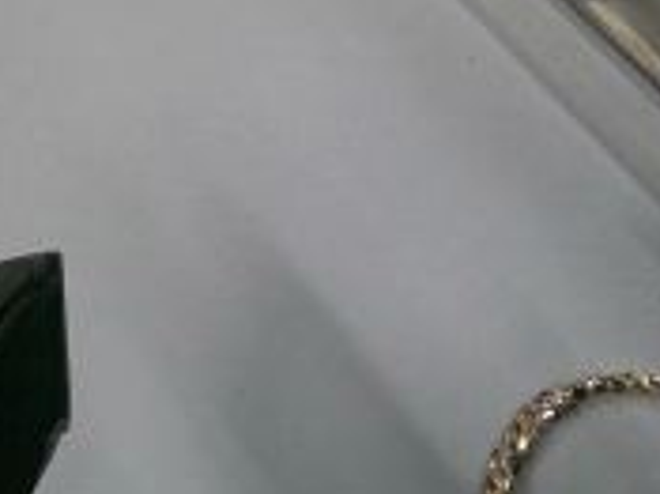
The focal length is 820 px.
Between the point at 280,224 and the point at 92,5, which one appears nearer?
the point at 280,224

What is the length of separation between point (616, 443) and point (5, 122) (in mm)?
126

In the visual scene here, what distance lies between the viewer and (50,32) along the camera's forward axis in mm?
165

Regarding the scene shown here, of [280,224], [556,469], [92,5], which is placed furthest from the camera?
[92,5]

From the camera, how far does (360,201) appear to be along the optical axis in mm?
142

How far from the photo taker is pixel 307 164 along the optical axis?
0.478ft

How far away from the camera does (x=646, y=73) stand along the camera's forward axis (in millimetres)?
139

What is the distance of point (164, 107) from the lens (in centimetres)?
15.5

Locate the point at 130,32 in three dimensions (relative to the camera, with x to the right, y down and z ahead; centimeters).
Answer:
(-4.0, -4.3, 16.2)

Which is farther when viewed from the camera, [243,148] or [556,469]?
[243,148]

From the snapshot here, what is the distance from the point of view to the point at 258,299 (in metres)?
0.140

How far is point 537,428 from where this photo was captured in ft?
0.410

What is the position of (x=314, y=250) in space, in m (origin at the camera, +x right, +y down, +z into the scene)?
(-0.003, 0.001, 0.141)

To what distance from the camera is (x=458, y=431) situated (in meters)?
0.127

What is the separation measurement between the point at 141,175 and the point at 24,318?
0.245ft

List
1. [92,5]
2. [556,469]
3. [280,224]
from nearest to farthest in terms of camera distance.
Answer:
[556,469] < [280,224] < [92,5]

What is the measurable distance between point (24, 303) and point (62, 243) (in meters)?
0.073

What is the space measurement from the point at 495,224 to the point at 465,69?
0.029 meters

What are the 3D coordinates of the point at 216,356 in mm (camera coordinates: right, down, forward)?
(-19, 18, 138)

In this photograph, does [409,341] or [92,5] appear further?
[92,5]

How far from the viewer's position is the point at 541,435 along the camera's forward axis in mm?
125

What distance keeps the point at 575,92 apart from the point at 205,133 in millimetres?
66
